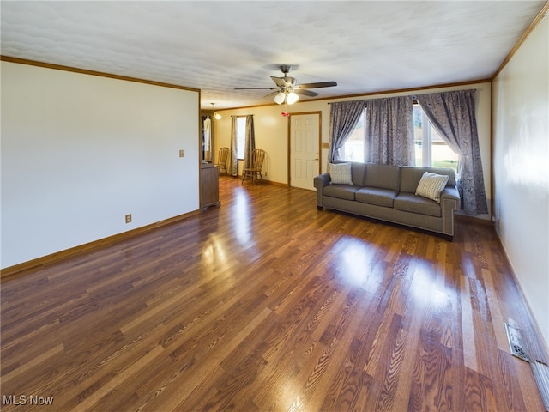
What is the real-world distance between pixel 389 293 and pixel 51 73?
430 cm

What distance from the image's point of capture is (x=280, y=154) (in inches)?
285

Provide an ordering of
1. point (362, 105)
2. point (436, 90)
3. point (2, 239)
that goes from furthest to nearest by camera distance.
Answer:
point (362, 105)
point (436, 90)
point (2, 239)

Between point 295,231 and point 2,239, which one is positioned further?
point 295,231

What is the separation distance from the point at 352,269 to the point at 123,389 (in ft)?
7.34

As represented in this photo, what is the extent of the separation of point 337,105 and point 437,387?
5.35 meters

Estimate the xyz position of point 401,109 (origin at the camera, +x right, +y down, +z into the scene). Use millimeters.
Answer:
(2346, -1790, 4812)

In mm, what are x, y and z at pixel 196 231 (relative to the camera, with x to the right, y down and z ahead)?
(-1225, 395, 4051)

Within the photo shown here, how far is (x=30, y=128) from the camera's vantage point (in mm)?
2832

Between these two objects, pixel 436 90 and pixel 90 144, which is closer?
pixel 90 144

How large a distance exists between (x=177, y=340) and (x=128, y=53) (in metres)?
2.81

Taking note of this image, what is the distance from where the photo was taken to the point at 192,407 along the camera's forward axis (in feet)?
4.60

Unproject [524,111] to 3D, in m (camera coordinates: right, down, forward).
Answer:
(2.19, -0.83, 2.27)

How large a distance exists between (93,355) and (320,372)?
4.95ft

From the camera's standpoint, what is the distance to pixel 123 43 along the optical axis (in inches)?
95.5

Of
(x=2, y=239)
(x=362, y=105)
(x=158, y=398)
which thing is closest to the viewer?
(x=158, y=398)

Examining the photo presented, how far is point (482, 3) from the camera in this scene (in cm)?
178

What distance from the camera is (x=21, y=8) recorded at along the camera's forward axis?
177 centimetres

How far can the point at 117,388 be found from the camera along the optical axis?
1508 millimetres

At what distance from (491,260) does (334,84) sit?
108 inches

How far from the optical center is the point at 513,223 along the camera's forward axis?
274cm

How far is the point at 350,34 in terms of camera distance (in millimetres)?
2273

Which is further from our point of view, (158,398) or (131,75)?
(131,75)
